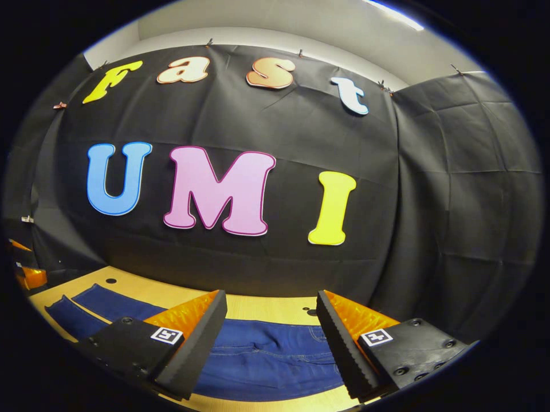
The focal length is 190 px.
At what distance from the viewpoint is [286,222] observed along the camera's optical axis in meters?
0.63

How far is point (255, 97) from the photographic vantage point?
1.934 ft

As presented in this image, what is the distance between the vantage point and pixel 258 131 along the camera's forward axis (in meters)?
0.59

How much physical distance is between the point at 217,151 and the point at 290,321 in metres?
0.69

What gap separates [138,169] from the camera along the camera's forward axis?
0.51 meters

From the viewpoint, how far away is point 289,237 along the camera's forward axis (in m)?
0.64

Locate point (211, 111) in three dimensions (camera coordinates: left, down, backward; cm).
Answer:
(23.1, -39.4, -56.0)

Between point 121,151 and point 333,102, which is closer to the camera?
point 121,151

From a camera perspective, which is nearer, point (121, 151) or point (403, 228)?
point (121, 151)

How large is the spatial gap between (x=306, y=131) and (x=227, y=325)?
0.77m

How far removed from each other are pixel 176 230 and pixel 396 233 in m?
0.92

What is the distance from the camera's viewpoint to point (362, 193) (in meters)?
0.68

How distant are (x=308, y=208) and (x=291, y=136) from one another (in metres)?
0.30

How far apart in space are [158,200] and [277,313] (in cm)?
61.5

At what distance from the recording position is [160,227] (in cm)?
55.0

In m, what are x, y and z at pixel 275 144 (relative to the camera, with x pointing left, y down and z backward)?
(-0.004, -0.241, -0.600)

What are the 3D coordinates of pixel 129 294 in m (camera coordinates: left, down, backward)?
(0.535, 0.367, -0.436)

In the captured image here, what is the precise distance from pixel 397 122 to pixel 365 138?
32.2cm

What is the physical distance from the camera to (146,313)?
1.186ft

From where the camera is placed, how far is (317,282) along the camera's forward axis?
0.69m
